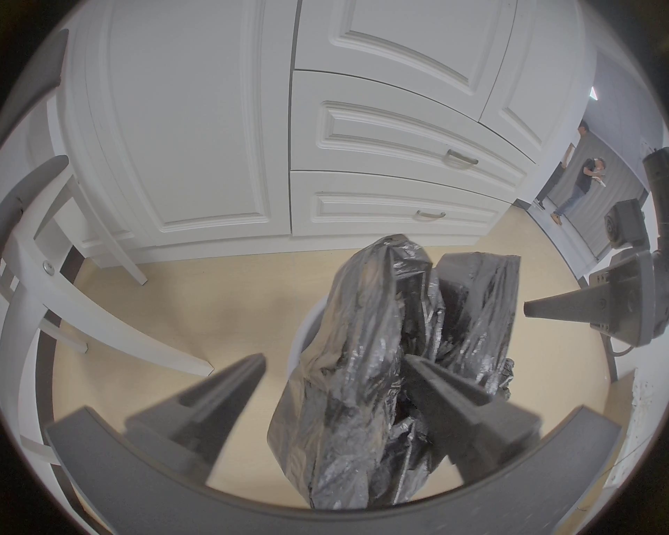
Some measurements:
(1) Estimate how far from the lens point column 278, row 291 is.
Solution: That's 46.4 centimetres.
(2) Say the depth of point column 394, row 225.
Solution: 51.3 centimetres or so.
(3) distance from camera to point column 264, row 413?
Solution: Maybe 29.2 centimetres.
(4) How far is point column 394, row 225 from point column 393, row 180?
Solution: I get 15.3 centimetres.
(5) When you look at this photo, can you tell me which of the two, point column 434, row 196 or point column 327, row 131, is positioned farther away from the camera that took it?
Solution: Point column 434, row 196 sits farther back.
